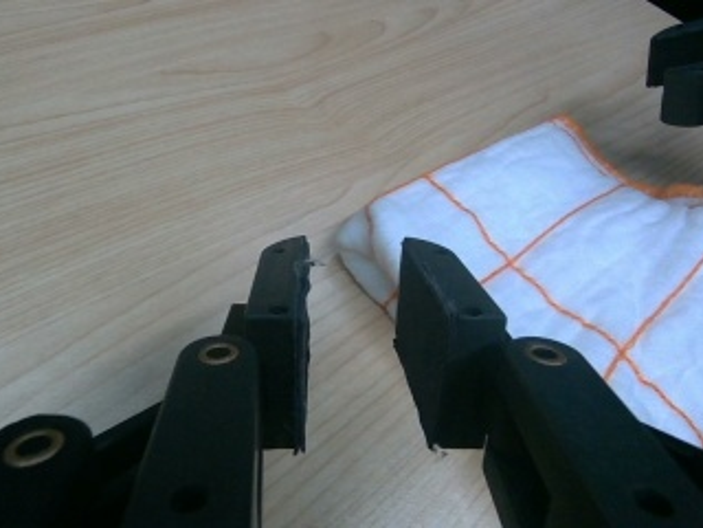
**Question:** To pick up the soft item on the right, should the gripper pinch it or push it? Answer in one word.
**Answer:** Pinch

**Question:** What's the distance from my viewpoint to the spot at pixel 416,432? A rough figure will do.
**Answer:** approximately 146 mm

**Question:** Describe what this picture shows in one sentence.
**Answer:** A black two-jawed gripper is held open over a light wood-grain surface, next to a white cloth with orange lines and an orange edge.

**Question:** How much is the distance from the spot at pixel 398,75 to the cloth at pixel 589,287? A rough figure will do.
**Answer:** approximately 150 mm

**Question:** Which is at less depth: the spot at pixel 354,82 or the spot at pixel 348,335?
**Answer:** the spot at pixel 348,335

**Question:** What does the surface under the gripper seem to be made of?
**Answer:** It seems to be made of light wood or a wood-look laminate.

**Question:** For this image, determine the depth of the cloth at pixel 589,287. A rough figure will do.
**Answer:** approximately 168 mm

